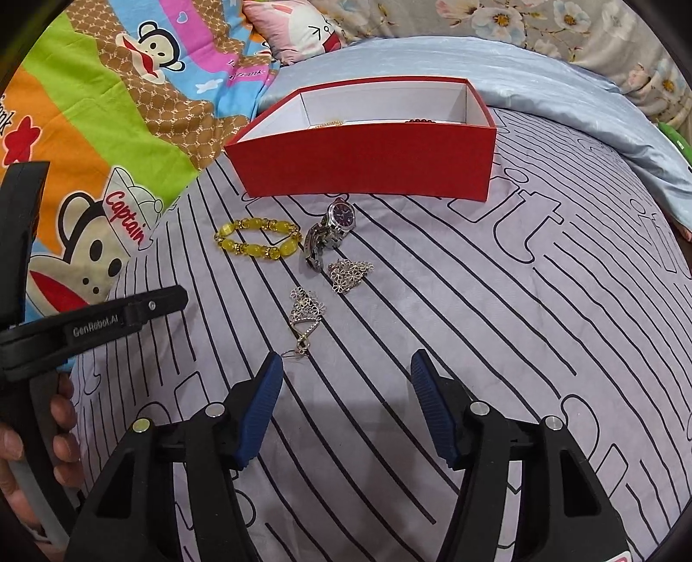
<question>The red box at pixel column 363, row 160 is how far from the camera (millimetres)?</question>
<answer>Roughly 188 millimetres.</answer>
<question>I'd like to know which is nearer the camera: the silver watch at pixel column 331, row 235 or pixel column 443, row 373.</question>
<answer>Pixel column 443, row 373.</answer>
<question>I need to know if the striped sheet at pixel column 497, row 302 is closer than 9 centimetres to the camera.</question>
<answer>No.</answer>
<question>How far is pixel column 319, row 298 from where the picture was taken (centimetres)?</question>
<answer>Roughly 17.0 centimetres.</answer>
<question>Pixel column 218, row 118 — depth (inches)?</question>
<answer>Roughly 16.4 inches.</answer>
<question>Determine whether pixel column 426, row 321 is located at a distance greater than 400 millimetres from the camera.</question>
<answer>No.</answer>
